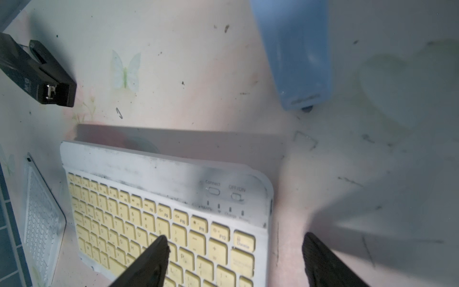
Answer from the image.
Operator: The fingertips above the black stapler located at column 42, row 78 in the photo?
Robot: No
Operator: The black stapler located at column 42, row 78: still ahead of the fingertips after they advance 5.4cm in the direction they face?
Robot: Yes
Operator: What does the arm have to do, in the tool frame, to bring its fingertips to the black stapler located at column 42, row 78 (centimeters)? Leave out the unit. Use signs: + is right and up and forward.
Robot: [-20.4, 7.4, 12.1]
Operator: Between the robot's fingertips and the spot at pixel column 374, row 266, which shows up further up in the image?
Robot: The robot's fingertips
